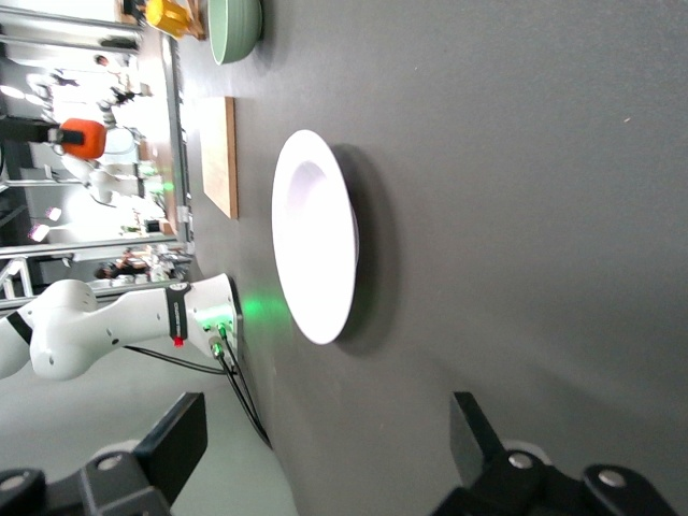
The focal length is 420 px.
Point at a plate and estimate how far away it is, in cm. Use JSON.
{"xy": [314, 220], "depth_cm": 46.9}
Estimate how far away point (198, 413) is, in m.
0.14
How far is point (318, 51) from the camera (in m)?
0.44
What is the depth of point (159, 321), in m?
0.90
